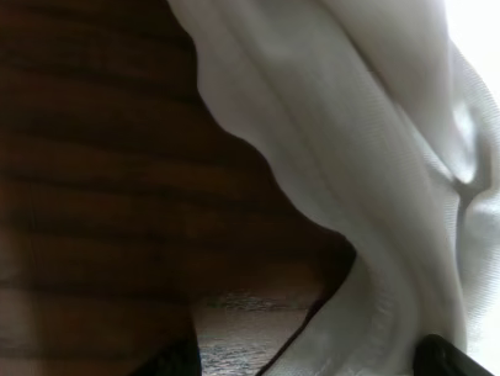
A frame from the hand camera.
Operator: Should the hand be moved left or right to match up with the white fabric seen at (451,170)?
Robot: right
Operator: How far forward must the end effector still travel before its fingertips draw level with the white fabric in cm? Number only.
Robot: 2.7
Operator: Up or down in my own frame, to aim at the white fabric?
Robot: up
